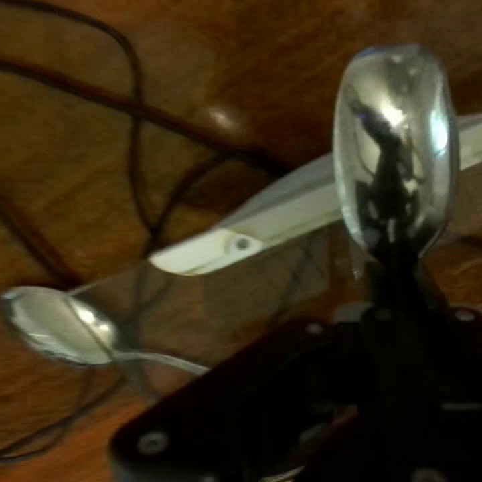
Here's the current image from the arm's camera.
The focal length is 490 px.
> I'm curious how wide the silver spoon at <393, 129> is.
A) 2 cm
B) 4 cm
B
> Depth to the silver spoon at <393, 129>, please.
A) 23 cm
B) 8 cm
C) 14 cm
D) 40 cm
C
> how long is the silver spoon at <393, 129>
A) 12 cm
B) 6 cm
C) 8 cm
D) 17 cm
B
